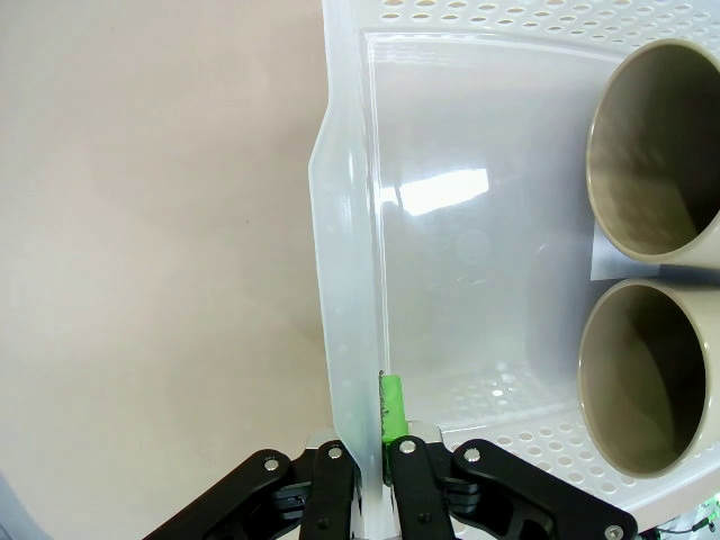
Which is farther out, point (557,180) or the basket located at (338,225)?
Point (557,180)
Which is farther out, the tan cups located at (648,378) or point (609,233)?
The tan cups located at (648,378)
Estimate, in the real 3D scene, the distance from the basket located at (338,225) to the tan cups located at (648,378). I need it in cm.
18.4 cm
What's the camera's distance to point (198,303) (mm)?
211 mm
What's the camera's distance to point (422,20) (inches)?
5.6 in
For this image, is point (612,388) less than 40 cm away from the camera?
Yes
